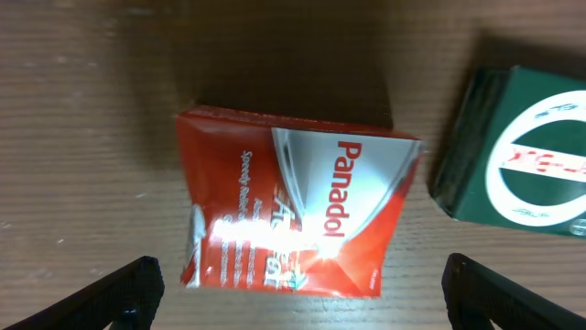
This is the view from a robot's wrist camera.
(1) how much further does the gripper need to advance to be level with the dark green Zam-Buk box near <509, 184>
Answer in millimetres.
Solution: The dark green Zam-Buk box near <509, 184>: 33 mm.
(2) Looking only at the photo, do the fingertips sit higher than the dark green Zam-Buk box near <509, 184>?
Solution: No.
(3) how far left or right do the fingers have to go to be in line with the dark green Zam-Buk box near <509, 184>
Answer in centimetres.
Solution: From here, 8.7 cm to the right.
